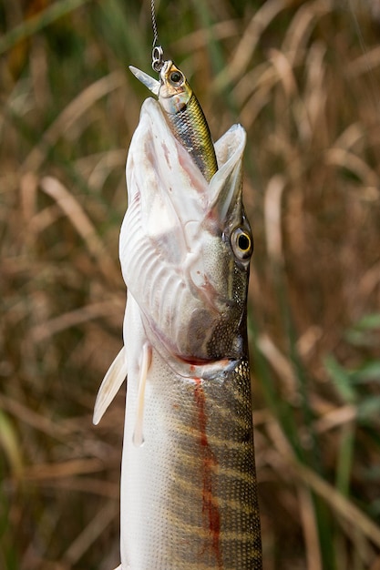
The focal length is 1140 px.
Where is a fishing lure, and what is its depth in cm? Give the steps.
Pixel: (181, 112)
Edges: (153, 50), (214, 173)
Size in pixels = sqrt((214 - 153)^2 + (173 - 50)^2) = 137 px
Physical size ≈ 7.8 cm
Distance = focal length * physical size / size in pixels = 1140 * 7.8 / 137 = 64.9 cm
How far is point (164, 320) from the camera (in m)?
0.659
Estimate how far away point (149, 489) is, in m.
0.645
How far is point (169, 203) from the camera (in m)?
0.661
